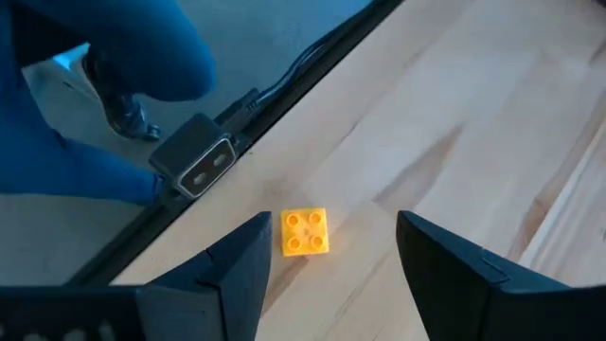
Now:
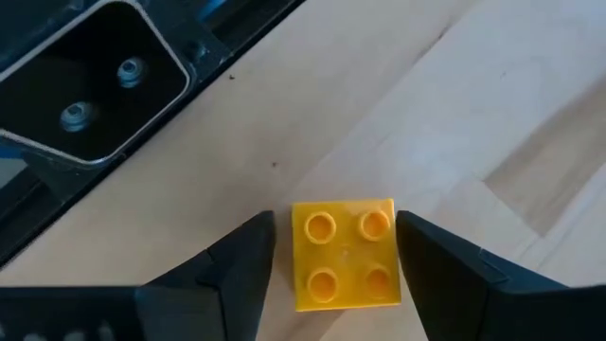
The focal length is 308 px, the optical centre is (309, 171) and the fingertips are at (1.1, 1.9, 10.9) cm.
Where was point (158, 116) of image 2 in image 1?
[220, 175]
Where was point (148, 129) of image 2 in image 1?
[214, 181]
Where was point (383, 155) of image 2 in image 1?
[323, 188]
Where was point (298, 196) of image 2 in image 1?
[284, 208]
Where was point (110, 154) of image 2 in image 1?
[200, 194]
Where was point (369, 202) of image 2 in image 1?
[313, 209]
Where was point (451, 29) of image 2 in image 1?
[359, 123]
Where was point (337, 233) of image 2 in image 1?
[300, 222]
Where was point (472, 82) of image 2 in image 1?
[367, 151]
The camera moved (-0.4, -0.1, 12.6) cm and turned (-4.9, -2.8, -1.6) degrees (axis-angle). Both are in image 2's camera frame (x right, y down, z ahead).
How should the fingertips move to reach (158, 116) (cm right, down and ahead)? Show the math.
In image 1: (220, 175)
Lens distortion: small
Without the rotation = (220, 175) rotated by (4.9, 2.8, 1.6) degrees = (236, 146)
Parallax in x = 236 − 158 = 78 px
Pixels from centre = 236 − 309 = -73 px
Depth = (focal length × move right − pixels from centre × move ahead) ÷ parallax = (308 × (-0.4) − (-73) × 12.6) ÷ 78 = (-123.2 − (-919.8)) ÷ 78 = 796.6 ÷ 78 = 10.2 cm
Right of the camera = (x − centre x) × depth ÷ focal length = (158 − 309) × 10.2 ÷ 308 = -5.0 cm
Down from the camera = (y − centre y) × depth ÷ focal length = (116 − 171) × 10.2 ÷ 308 = -1.8 cm
Offset = (right, down, depth) − fingertips = (-5.0, -1.8, 10.2) − (1.1, 1.9, 10.9) = (-6.1, -3.7, -0.7) cm
Would closing now pinch that exact spot? no
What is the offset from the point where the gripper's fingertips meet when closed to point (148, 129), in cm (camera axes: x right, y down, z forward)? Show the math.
In image 1: (214, 181)
Lens distortion: small
Without the rotation = (214, 181) rotated by (4.9, 2.8, 1.6) degrees = (230, 152)
Parallax in x = 230 − 148 = 82 px
Pixels from centre = 230 − 309 = -79 px
Depth = (focal length × move right − pixels from centre × move ahead) ÷ parallax = (308 × (-0.4) − (-79) × 12.6) ÷ 82 = (-123.2 − (-995.4)) ÷ 82 = 872.2 ÷ 82 = 10.6 cm
Right of the camera = (x − centre x) × depth ÷ focal length = (148 − 309) × 10.6 ÷ 308 = -5.5 cm
Down from the camera = (y − centre y) × depth ÷ focal length = (129 − 171) × 10.6 ÷ 308 = -1.4 cm
Offset = (right, down, depth) − fingertips = (-5.5, -1.4, 10.6) − (1.1, 1.9, 10.9) = (-6.6, -3.3, -0.3) cm
Would closing now pinch that exact spot? no
